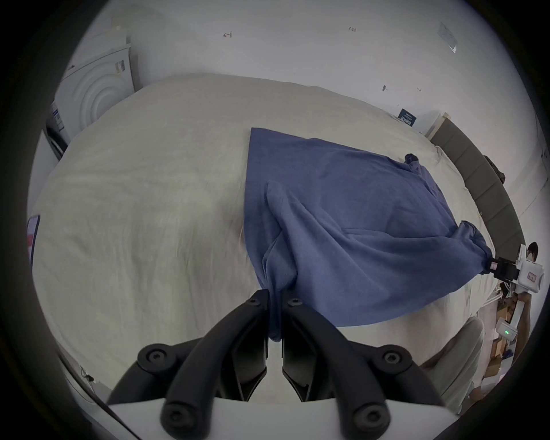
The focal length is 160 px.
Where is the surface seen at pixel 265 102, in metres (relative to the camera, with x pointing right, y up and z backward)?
(-0.030, 0.348, -0.400)

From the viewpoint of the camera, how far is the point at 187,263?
0.16 meters

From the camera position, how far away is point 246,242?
7.19 inches

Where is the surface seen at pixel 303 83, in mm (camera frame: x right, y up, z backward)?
(164, 799, -719)

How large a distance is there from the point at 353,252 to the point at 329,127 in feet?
1.18

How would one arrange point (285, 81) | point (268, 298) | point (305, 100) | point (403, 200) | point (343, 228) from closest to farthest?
point (268, 298)
point (343, 228)
point (403, 200)
point (305, 100)
point (285, 81)

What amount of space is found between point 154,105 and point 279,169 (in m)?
0.49

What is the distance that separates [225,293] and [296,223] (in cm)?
11.0

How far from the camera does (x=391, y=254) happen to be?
0.19m

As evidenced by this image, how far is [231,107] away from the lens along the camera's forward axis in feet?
1.16

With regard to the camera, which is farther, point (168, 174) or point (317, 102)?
point (317, 102)

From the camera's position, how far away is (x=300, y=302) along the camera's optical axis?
0.289 ft

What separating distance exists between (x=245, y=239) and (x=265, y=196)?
0.07m

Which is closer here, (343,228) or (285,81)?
(343,228)

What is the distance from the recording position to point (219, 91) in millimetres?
424

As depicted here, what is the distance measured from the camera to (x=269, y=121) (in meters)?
0.34

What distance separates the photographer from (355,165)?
28.3 cm

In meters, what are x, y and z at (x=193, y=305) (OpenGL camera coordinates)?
(-0.085, -0.089, -0.141)

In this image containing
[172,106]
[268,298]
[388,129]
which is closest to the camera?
[268,298]

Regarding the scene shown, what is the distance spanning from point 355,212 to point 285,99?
0.46 m

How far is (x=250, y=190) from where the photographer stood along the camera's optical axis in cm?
22.0

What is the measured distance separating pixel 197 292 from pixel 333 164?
0.940 feet
